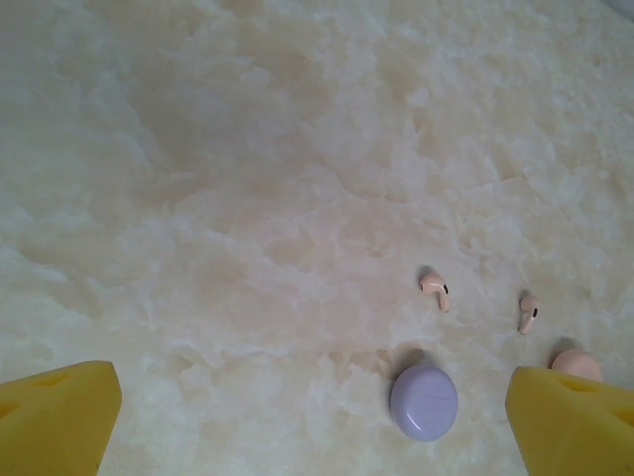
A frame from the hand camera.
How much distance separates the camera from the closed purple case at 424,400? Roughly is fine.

10 in.

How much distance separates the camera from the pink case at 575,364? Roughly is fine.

13 in.

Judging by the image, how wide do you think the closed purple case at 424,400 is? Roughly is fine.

2 in.

